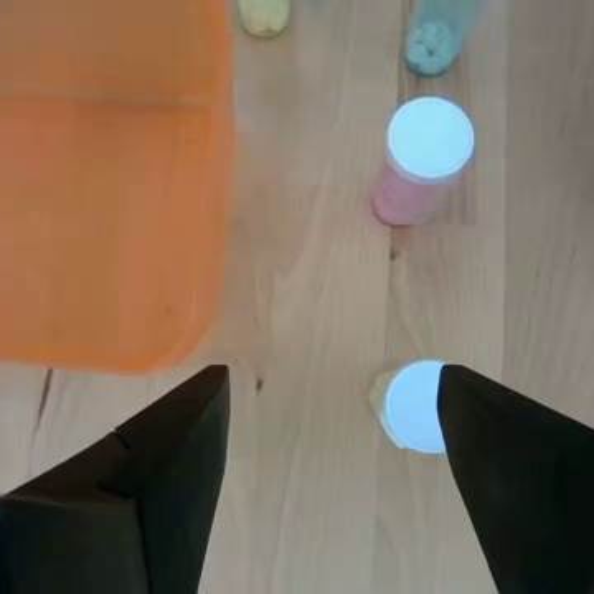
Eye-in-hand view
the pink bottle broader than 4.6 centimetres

no

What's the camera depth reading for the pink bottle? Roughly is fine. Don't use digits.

sixteen centimetres

